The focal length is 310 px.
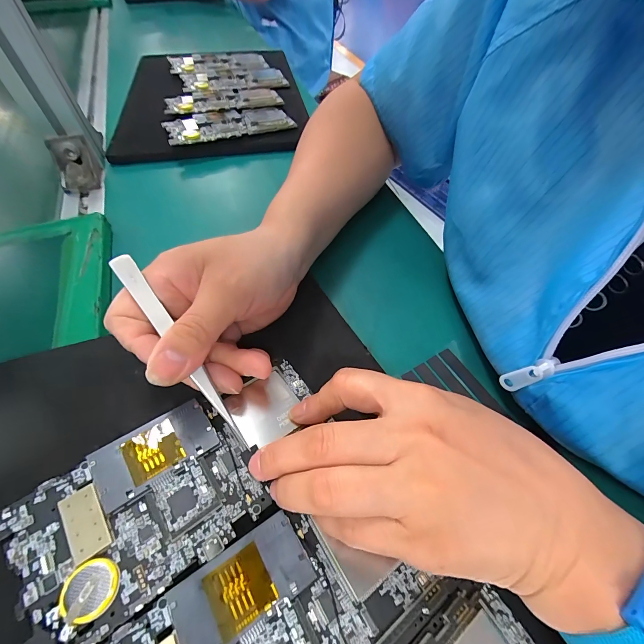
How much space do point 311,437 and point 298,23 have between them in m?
1.046

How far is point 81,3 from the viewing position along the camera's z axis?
0.650 m

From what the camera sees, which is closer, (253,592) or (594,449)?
(253,592)

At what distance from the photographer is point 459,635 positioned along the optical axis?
13.5 centimetres

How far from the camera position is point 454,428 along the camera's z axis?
0.441ft

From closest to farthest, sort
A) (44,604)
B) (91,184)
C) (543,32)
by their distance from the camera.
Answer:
1. (44,604)
2. (543,32)
3. (91,184)

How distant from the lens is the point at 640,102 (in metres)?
0.152

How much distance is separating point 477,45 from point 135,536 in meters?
0.336

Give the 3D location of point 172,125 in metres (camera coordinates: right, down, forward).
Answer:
(-0.183, -0.241, 0.381)

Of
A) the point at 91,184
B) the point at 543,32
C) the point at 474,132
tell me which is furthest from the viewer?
the point at 91,184

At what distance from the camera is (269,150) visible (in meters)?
0.382

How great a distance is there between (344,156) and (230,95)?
0.928 ft

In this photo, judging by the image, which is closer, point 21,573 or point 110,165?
point 21,573

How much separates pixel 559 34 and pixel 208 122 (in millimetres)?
360

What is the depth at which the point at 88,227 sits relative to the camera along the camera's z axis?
275 millimetres

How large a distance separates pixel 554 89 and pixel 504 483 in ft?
0.665

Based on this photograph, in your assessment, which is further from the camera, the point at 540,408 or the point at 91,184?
the point at 91,184

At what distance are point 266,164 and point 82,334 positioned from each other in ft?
0.923

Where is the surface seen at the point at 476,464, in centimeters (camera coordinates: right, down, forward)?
(6.2, 5.7, 12.5)

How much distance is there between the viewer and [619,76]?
6.09 inches

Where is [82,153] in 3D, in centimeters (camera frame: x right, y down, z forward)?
(-25.3, -17.7, 32.9)

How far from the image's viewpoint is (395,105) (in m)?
0.271

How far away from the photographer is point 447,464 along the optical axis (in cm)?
12.4
